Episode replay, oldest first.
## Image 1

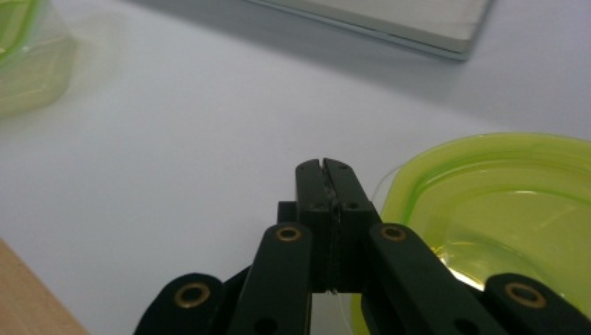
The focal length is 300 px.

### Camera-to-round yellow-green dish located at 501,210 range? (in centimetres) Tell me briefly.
Approximately 14.1 centimetres.

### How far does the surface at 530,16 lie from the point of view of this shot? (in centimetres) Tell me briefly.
Roughly 20.7 centimetres from the viewpoint.

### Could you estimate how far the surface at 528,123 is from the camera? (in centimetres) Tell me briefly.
Approximately 17.0 centimetres.

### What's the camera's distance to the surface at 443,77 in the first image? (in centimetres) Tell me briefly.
Close to 19.3 centimetres.

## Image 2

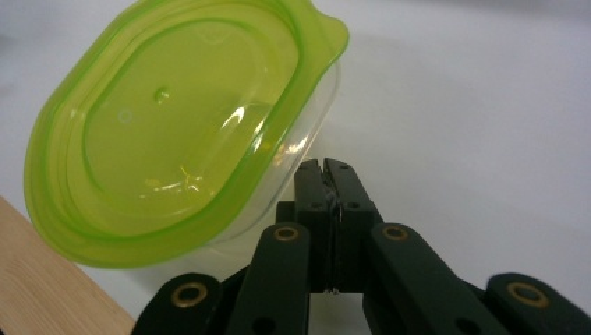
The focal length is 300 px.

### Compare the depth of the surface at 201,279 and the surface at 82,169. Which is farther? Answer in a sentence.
The surface at 82,169 is more distant.

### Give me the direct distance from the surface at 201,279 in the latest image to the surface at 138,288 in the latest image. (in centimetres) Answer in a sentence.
I'd say 10.5 centimetres.

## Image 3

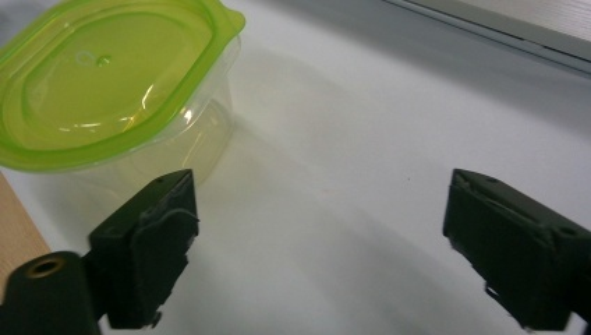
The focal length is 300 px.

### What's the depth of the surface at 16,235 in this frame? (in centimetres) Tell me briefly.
Approximately 17.4 centimetres.

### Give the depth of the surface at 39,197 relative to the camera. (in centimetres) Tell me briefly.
17.0 centimetres from the camera.

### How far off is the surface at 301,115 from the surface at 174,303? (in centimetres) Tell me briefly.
About 11.2 centimetres, straight-line.

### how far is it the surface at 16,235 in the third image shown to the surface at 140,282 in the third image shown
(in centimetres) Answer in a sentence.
It's about 17.0 centimetres.

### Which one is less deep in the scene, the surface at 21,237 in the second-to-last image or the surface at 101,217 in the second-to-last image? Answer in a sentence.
It looks like the surface at 101,217 in the second-to-last image is nearer.

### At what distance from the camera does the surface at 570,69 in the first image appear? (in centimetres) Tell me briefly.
About 18.2 centimetres.

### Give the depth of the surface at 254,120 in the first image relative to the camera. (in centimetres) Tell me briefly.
Depth: 20.0 centimetres.

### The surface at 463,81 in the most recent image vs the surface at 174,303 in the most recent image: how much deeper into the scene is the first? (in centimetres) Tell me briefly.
Looks like 3.5 centimetres.

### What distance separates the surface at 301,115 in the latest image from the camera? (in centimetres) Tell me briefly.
Around 17.1 centimetres.

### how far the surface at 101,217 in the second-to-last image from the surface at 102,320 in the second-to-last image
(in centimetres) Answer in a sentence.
I get 5.4 centimetres.

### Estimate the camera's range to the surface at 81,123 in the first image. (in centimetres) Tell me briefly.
22.6 centimetres or so.

